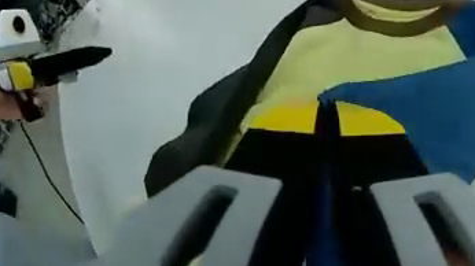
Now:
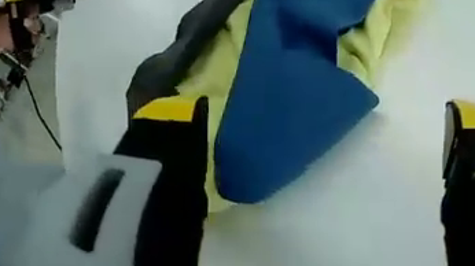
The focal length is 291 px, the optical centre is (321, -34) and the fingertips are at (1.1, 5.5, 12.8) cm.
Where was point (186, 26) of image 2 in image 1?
[199, 115]
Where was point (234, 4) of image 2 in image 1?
[248, 104]
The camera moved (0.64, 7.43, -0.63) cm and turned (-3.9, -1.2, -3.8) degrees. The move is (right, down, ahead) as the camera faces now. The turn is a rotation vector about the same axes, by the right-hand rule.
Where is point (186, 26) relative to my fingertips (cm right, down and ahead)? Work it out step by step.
Match in image 1: (199, 115)
Lens distortion: too large to triangulate
Estimated depth ≈ 30.5 cm
Right of the camera ≈ -15.6 cm
Down from the camera ≈ 6.9 cm
Offset = (right, down, depth) - fingertips = (-15.6, 6.9, 30.5) - (1.1, 5.5, 12.8) = (-16.7, 1.4, 17.7) cm
Would closing now pinch that exact spot? no
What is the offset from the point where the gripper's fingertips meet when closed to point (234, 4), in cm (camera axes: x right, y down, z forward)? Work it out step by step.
Match in image 1: (248, 104)
Lens distortion: too large to triangulate
Estimated depth ≈ 27.9 cm
Right of the camera ≈ -8.7 cm
Down from the camera ≈ 3.8 cm
Offset = (right, down, depth) - fingertips = (-8.7, 3.8, 27.9) - (1.1, 5.5, 12.8) = (-9.8, -1.7, 15.1) cm
Would closing now pinch that exact spot? no
